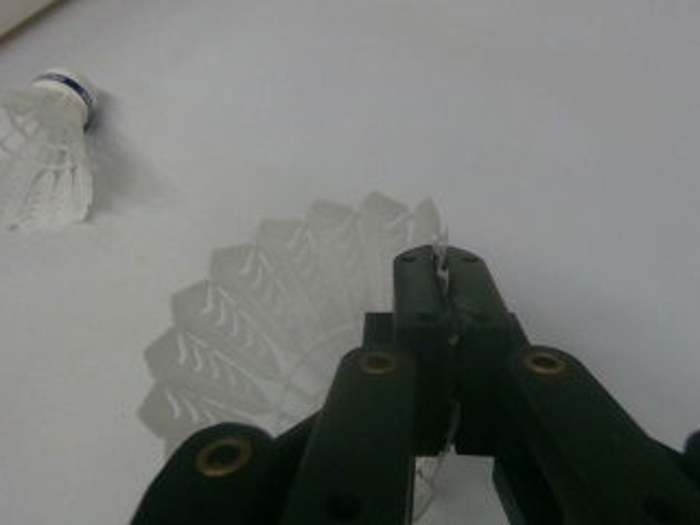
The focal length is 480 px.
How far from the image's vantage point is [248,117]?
0.805 feet

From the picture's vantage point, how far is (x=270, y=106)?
0.810 feet

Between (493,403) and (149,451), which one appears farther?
(149,451)

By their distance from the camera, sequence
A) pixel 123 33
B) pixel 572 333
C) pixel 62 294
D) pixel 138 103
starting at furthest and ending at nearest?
pixel 123 33, pixel 138 103, pixel 62 294, pixel 572 333

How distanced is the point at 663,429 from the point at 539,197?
103mm

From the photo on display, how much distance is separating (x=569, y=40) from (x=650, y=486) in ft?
0.854

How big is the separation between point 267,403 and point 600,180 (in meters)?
0.170

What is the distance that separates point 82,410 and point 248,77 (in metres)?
0.177

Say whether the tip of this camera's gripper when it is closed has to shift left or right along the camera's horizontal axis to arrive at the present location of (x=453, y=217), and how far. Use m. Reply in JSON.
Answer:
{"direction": "right", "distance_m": 0.028}

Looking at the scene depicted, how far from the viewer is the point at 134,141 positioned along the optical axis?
0.803 ft

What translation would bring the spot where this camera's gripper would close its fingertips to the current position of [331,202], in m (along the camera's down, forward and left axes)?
(-0.033, 0.104, 0.025)

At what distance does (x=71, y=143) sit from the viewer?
0.711 ft

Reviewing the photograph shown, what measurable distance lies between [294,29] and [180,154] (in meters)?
0.101

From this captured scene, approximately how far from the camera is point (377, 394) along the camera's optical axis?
0.219 ft

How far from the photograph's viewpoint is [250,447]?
0.062 metres

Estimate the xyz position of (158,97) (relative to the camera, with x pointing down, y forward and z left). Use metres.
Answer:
(-0.087, 0.258, 0.100)

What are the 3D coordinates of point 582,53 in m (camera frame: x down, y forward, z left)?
(-0.111, 0.241, -0.123)

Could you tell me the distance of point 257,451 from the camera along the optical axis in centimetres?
6.1

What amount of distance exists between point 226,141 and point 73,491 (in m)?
0.158

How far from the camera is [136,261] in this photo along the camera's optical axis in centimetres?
21.3

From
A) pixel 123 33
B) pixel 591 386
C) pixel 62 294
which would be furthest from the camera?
pixel 123 33

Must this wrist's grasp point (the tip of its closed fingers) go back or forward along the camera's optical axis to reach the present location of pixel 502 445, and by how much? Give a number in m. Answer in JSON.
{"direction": "back", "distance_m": 0.038}

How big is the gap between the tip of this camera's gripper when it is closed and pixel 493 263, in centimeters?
9.2

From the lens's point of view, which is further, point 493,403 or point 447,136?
point 447,136

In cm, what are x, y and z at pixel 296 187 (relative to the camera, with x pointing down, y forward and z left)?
(-3.5, 22.1, 2.4)

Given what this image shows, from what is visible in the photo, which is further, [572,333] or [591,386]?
[572,333]

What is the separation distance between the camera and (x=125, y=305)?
204mm
